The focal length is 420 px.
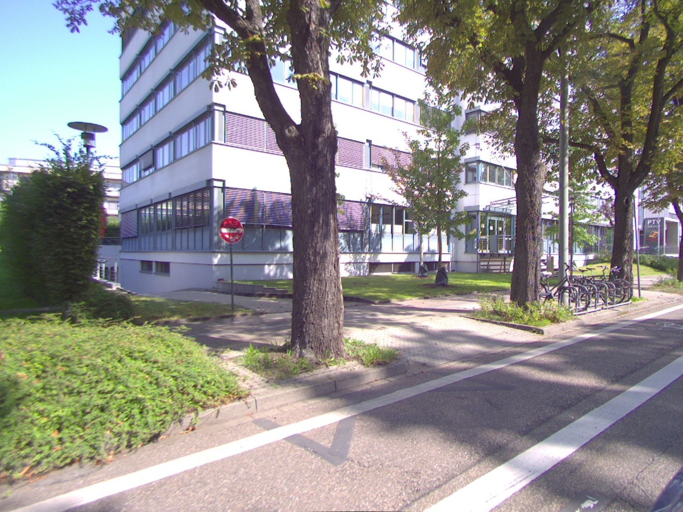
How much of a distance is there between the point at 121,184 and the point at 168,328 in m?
26.7

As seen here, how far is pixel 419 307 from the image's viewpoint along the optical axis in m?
11.3

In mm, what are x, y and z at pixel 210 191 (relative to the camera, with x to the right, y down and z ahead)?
(-5433, -2580, 17853)

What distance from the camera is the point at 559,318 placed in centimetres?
893

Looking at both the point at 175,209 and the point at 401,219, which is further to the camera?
the point at 401,219

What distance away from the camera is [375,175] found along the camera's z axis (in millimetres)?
22873

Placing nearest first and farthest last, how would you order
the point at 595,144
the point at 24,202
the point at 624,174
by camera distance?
1. the point at 24,202
2. the point at 624,174
3. the point at 595,144

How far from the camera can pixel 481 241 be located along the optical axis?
26.2 meters

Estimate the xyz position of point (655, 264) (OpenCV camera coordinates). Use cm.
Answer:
(2444, 63, 3183)

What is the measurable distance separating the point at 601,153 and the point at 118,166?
30.4 meters

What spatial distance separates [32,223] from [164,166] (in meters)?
14.7

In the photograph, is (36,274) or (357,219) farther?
(357,219)

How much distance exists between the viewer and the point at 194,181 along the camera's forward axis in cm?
1899

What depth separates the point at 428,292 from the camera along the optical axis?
1415cm

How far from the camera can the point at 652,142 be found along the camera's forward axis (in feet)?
42.5

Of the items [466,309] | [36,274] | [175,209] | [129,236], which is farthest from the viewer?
[129,236]

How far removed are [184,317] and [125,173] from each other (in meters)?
24.4

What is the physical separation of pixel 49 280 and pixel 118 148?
25990mm

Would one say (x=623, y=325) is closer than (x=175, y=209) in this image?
Yes

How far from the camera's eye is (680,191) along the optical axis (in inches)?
649

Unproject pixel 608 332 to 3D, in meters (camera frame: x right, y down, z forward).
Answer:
(5.07, 1.40, 7.85)

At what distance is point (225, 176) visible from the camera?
17748mm

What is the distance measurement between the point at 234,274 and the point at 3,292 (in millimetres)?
7534
